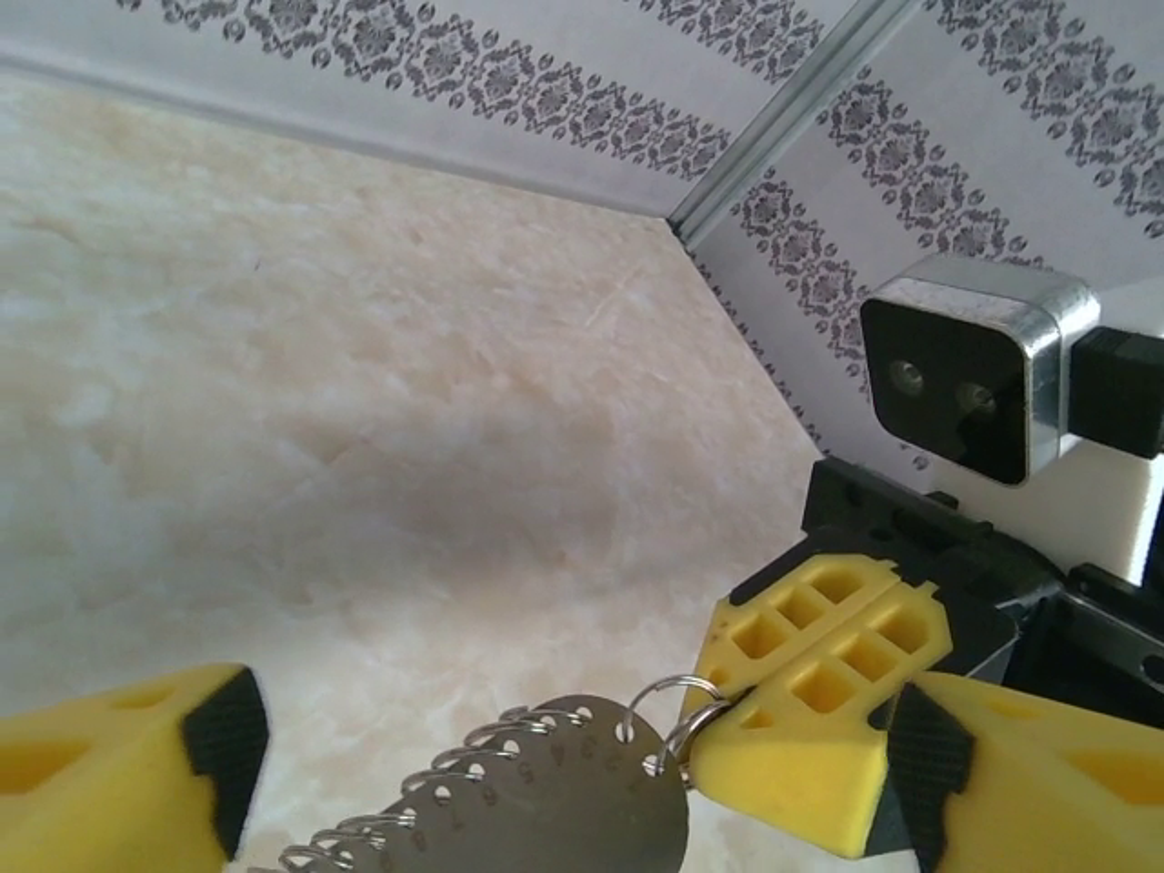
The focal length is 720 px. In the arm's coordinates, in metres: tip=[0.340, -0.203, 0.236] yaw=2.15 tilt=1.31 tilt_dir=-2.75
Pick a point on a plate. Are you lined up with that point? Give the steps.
Plate: at (530, 808)
Going straight down, the gripper lands: below the picture
Gap right in the picture ≈ 0.018 m
Gap up in the picture ≈ 0.000 m
Picture right, in the arm's axes = (cos(yaw), sin(yaw)) = (cos(2.15), sin(2.15)) = (-0.547, 0.837)
Picture up, in the arm's axes = (-sin(yaw), cos(yaw)) = (-0.837, -0.547)
Move = gap right × picture right + gap up × picture up = 0.018 × (-0.547, 0.837) + 0.000 × (-0.837, -0.547) = (-0.010, 0.015) m
New position = tip + move = (0.340, -0.203) + (-0.010, 0.015) = (0.330, -0.188) m
Length of the move = √((-0.010)² + 0.015²) = 0.018 m
Lined up (within 0.02 m)? 0.018 < 0.02, so yes
